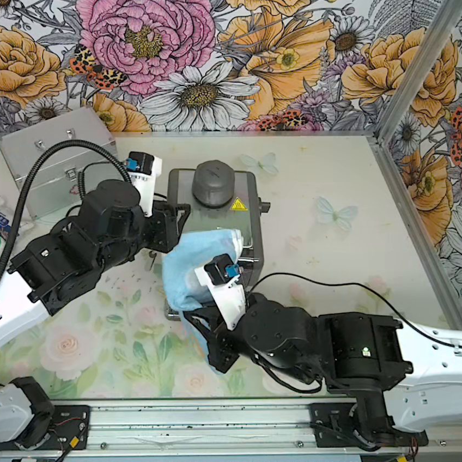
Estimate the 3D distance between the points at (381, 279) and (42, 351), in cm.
75.9
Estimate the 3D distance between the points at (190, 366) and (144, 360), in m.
0.094
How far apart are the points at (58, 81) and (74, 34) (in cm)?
16.1
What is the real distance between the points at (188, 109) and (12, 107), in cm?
51.2
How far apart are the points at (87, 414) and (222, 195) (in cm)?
47.4
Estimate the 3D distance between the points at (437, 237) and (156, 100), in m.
0.812
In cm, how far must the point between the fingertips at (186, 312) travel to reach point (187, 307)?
3.8
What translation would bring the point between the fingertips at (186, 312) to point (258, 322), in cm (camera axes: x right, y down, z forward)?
7.4, -4.9, -17.6
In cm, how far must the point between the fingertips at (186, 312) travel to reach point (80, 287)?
21.0
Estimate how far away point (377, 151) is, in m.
1.233
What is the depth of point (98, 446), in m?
0.742
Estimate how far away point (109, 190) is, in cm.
51.4
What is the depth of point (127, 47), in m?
1.051
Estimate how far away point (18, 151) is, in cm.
99.2
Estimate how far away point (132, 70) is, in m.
1.103
